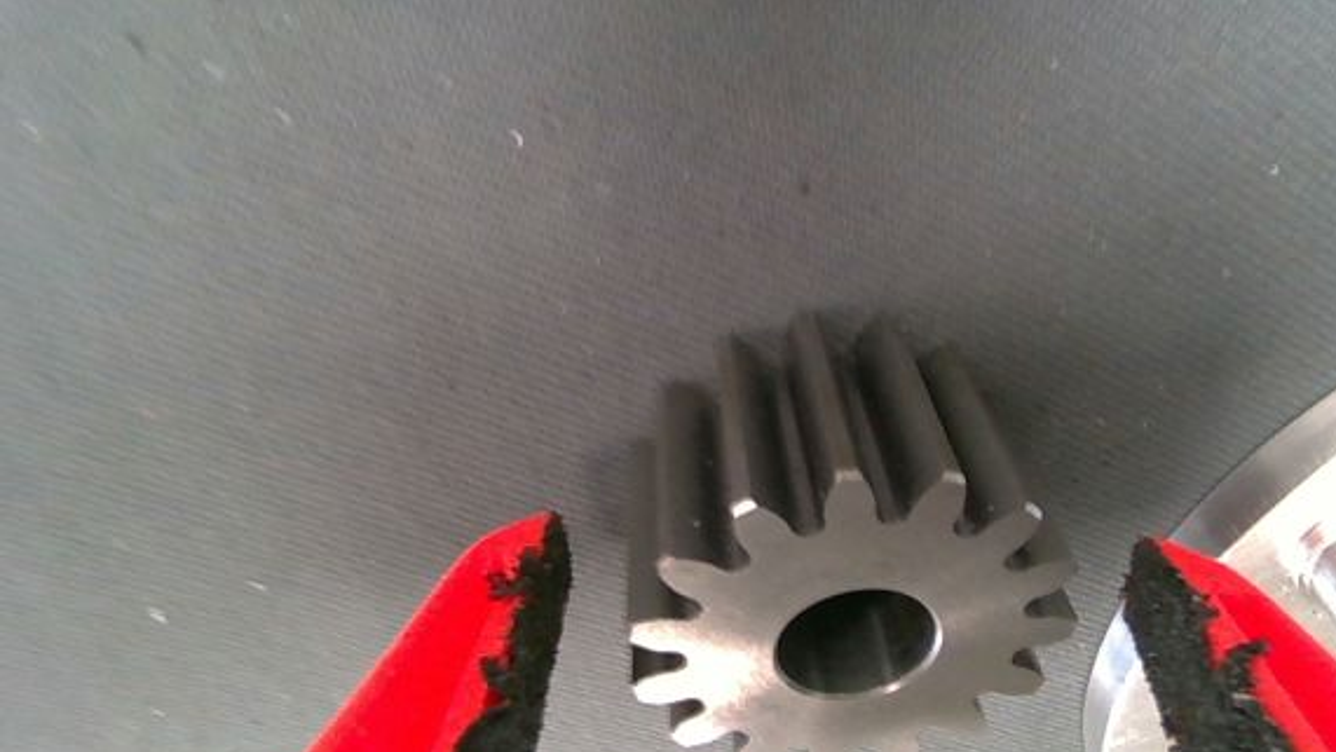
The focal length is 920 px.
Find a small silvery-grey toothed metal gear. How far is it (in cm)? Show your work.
Location: (851, 572)
Endpoints: (633, 529), (1072, 570)
Span in pixels = √((1072 − 633)² + (570 − 529)²) = 441 px
True span ≈ 4.1 cm
Distance from the camera = focal length × true span ÷ span in pixels = 920 × 4.1 ÷ 441 = 8.6 cm
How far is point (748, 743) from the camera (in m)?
0.090
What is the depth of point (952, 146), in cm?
8.5
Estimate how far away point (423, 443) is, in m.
0.096
